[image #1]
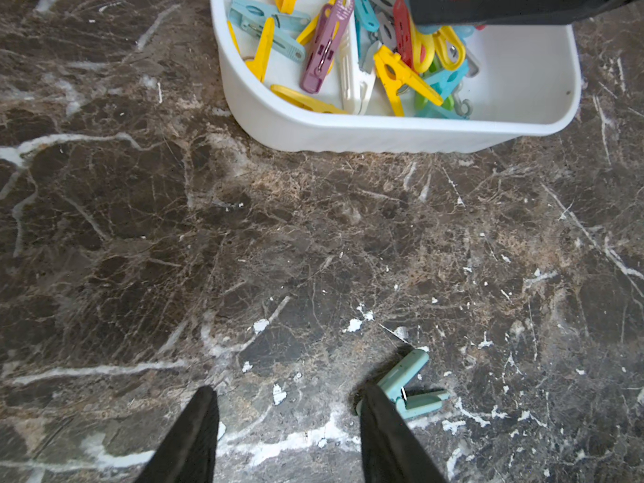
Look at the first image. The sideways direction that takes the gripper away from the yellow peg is left.
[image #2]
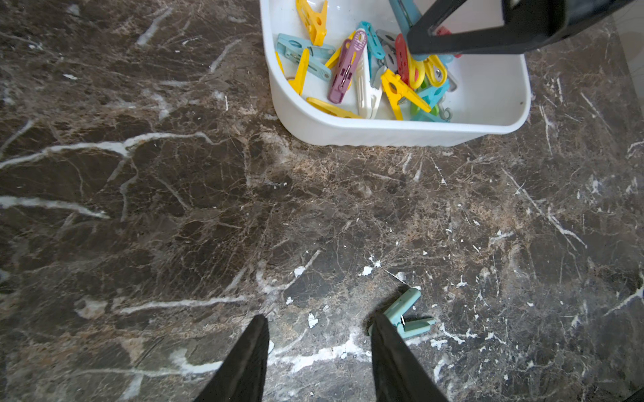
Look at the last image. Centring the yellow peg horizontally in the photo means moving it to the left.
